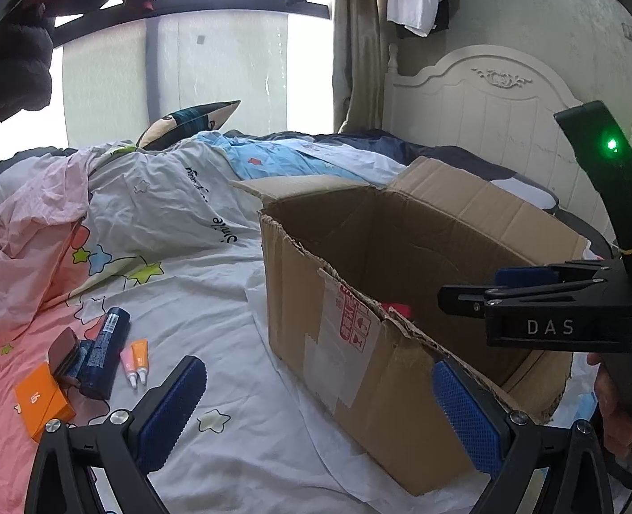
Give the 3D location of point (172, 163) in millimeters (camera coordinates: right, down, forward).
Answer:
(-287, -194, 479)

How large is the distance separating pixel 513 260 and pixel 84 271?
63.4 cm

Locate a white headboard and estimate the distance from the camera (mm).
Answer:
(486,109), 982 mm

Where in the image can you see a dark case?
(64, 355)

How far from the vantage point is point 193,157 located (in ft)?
1.727

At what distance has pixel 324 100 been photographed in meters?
1.418

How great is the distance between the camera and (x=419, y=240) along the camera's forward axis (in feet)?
0.936

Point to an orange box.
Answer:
(43, 404)

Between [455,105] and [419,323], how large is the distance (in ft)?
4.309

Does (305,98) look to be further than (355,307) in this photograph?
Yes

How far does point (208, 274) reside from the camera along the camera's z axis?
15.99 inches

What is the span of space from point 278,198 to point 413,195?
5.81 inches

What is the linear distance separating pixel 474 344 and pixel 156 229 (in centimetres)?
50.9

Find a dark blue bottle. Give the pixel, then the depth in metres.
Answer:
(106, 352), 0.244 metres

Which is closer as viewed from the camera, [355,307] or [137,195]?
[355,307]

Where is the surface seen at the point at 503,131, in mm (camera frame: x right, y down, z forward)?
(853, -603, 953)

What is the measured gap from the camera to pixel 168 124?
2.266 feet

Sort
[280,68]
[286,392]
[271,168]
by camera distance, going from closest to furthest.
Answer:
[286,392], [271,168], [280,68]

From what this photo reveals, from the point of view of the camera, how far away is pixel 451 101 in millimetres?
1124

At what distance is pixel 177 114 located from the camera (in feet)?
2.345

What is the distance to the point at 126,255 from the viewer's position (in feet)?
1.350

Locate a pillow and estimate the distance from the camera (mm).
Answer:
(186, 122), 734 mm
